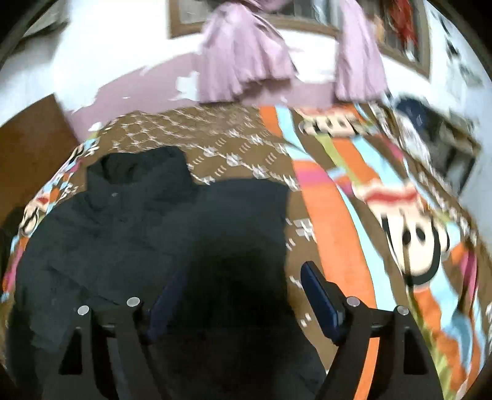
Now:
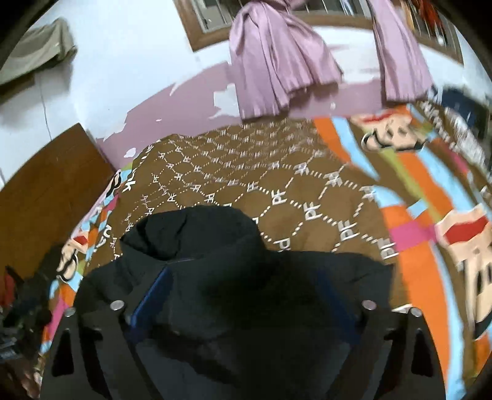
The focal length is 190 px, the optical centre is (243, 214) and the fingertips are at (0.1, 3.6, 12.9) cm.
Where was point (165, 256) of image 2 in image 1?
[117, 183]
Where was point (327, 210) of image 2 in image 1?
[247, 160]
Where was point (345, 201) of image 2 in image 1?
[263, 154]
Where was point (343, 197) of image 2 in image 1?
[261, 152]
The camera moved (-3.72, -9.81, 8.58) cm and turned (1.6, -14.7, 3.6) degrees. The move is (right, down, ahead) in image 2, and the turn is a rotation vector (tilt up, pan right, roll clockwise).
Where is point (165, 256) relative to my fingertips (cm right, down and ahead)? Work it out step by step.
Match in image 1: (117, 183)
Lens distortion: too large to triangulate
Depth by eye ≈ 27.4 cm
Right of the camera ≈ -12.2 cm
Down from the camera ≈ 6.6 cm
Offset = (right, down, depth) - fingertips = (-12.2, 6.6, 27.4) - (0.1, 3.6, 12.9) = (-12.3, 3.0, 14.5) cm
Between the fingers? no
